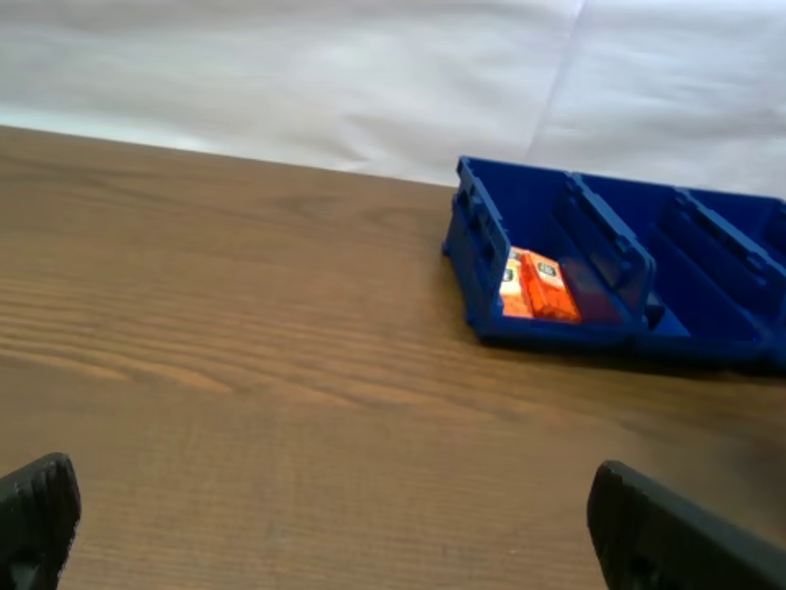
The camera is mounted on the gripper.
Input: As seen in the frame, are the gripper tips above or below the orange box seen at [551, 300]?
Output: below
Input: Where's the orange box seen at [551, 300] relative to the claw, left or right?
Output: right
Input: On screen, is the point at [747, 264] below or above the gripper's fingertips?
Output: above
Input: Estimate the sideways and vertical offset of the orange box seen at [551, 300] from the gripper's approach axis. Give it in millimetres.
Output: 150 to the right, then 103 down
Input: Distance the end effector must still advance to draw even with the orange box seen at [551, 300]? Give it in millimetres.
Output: 286
